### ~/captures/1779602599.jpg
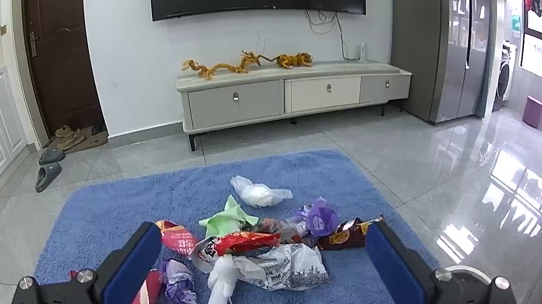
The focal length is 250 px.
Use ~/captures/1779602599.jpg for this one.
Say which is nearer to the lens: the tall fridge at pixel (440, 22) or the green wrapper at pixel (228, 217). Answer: The green wrapper, I think.
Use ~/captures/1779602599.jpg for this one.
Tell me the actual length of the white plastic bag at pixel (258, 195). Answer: Maybe 3.3 inches.
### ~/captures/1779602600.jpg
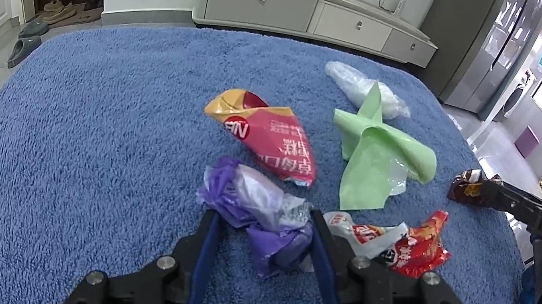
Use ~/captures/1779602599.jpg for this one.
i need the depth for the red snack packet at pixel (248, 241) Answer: 9.8 inches from the camera.
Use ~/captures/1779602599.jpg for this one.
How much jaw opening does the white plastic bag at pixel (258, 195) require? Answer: It measures about 1.4 inches.
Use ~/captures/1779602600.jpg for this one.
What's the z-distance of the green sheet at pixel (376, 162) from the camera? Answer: It's 6.0 inches away.
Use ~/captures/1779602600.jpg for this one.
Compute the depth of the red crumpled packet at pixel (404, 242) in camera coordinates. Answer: The depth is 4.6 inches.
